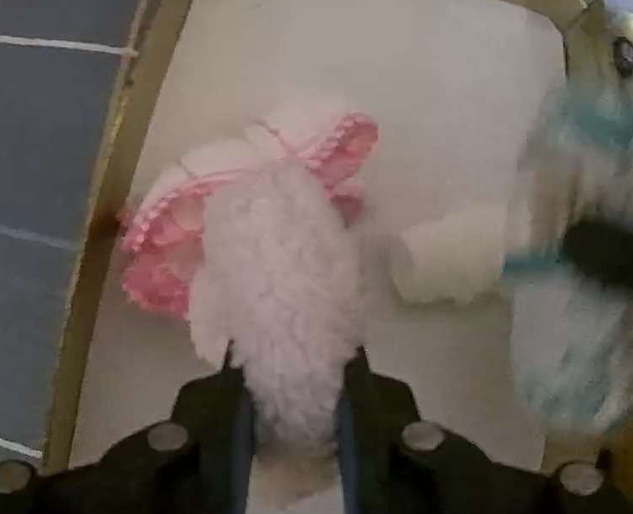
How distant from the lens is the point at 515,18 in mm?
240

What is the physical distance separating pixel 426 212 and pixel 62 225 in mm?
156

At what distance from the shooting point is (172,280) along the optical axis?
6.29 inches

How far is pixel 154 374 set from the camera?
188 mm

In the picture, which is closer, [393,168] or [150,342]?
[150,342]

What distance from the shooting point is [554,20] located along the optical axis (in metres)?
0.239

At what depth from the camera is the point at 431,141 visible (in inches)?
8.77

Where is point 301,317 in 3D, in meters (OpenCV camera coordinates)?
(-0.003, 0.012, 0.102)

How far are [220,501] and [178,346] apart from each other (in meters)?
0.127

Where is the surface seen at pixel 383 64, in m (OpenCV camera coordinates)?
(0.031, -0.088, 0.225)

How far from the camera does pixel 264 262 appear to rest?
0.343ft

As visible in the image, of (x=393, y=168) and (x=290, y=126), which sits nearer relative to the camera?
(x=290, y=126)

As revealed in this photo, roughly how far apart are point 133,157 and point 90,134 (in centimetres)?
3.6

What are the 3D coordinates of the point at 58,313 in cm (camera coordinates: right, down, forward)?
(-10.6, 2.5, 19.4)

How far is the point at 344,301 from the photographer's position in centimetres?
10.7

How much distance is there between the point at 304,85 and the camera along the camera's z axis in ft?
0.713

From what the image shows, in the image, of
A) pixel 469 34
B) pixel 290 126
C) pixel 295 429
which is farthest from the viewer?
pixel 469 34

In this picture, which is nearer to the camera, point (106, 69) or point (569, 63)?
point (106, 69)

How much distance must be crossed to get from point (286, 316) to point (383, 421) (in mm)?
29

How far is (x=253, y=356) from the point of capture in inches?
3.93

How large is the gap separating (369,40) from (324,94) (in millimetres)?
38

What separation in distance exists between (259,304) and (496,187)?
0.522 ft

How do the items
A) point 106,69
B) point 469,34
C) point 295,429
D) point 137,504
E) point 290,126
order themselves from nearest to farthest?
point 137,504
point 295,429
point 290,126
point 106,69
point 469,34
